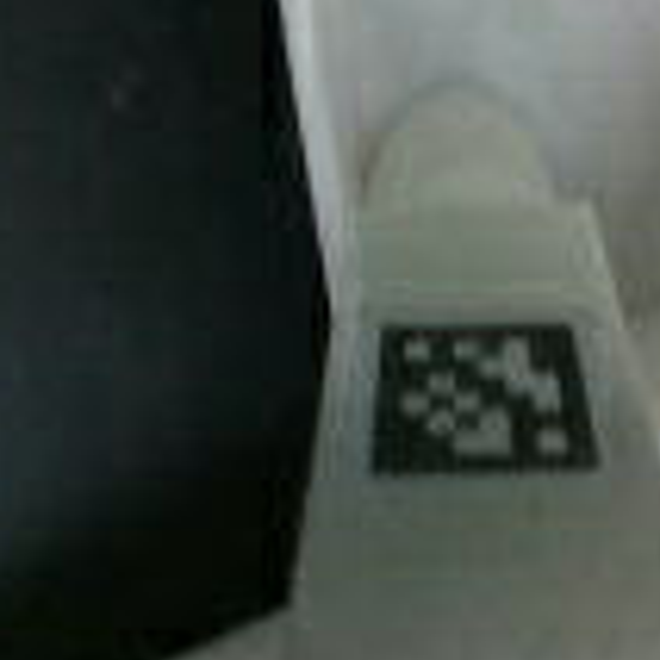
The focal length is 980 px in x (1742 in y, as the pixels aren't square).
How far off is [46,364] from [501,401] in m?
0.10

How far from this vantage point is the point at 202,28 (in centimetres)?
14.6

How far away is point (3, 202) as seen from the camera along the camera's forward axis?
153 mm

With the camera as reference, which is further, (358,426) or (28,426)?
(28,426)

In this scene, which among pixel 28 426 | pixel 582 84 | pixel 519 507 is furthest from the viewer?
pixel 28 426

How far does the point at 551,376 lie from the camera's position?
8.5 cm

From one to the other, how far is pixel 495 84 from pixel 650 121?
0.02 m

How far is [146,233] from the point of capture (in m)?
0.15

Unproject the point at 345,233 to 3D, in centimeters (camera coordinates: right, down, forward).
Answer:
(0.2, -0.7, 12.0)

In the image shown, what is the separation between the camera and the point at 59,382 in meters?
0.16

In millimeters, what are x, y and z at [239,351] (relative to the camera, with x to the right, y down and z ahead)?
(-14, 2, 156)

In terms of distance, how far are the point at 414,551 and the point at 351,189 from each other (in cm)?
6.0

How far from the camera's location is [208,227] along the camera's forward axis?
5.99 inches

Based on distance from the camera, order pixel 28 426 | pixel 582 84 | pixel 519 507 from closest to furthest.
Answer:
pixel 519 507 < pixel 582 84 < pixel 28 426

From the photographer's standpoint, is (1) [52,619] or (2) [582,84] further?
(1) [52,619]

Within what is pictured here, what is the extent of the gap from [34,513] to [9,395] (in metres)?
0.01

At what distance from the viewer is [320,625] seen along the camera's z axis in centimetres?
6.9

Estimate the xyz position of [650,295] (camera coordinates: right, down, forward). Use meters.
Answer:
(0.048, -0.003, 0.145)

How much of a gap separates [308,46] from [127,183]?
46 mm

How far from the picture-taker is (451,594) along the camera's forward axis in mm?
70

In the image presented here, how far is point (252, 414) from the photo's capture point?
6.22 inches

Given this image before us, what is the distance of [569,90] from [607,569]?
77 millimetres

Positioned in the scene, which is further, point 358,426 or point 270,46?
point 270,46
